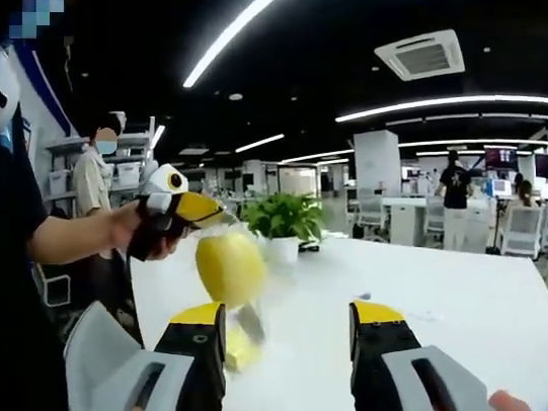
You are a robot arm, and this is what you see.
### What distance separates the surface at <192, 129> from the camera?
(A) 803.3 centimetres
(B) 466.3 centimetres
(B)

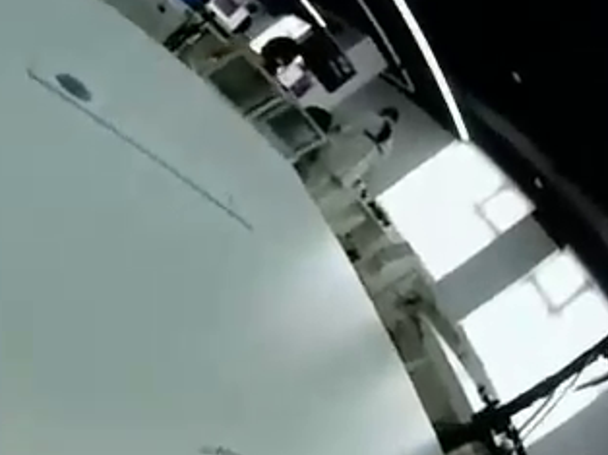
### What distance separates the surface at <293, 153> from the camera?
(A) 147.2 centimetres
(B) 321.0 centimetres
(B)

